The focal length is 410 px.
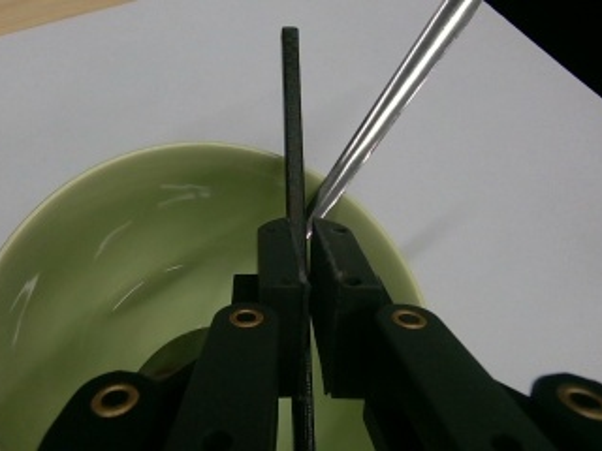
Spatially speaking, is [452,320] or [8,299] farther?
[452,320]

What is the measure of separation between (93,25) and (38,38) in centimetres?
3.1

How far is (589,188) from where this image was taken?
0.306 metres

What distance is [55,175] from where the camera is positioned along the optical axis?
0.178 metres

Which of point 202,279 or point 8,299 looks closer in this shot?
point 8,299

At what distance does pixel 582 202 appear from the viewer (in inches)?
11.64

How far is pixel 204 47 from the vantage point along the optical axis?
0.244 metres

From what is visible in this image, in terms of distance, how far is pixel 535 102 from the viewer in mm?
334

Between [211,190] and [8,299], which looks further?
[211,190]

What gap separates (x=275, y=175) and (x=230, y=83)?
124 mm

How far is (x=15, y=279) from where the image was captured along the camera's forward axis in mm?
98

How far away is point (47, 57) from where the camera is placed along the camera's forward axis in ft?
0.671

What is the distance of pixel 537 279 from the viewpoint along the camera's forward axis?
0.248 m

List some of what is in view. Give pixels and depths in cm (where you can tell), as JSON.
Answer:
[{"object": "shiny metal rod", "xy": [394, 104], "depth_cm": 13.2}, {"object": "thin black stick", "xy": [292, 113]}, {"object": "green bowl", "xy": [110, 273], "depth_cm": 13.6}]

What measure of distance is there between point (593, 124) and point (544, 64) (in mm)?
65

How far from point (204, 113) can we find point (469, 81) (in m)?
0.208

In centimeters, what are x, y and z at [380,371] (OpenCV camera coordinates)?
(1.3, 2.5, 7.1)

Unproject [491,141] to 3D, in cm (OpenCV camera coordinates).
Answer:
(13.1, -5.8, 29.3)
